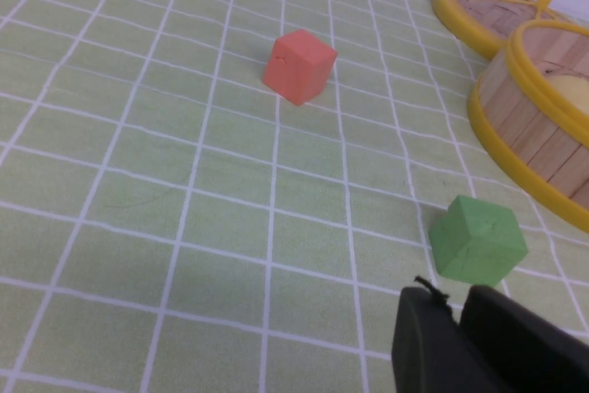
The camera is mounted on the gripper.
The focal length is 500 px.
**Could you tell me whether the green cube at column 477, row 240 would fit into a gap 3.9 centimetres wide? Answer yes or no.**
No.

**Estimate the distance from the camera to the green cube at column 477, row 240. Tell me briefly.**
It's roughly 27.1 centimetres from the lens.

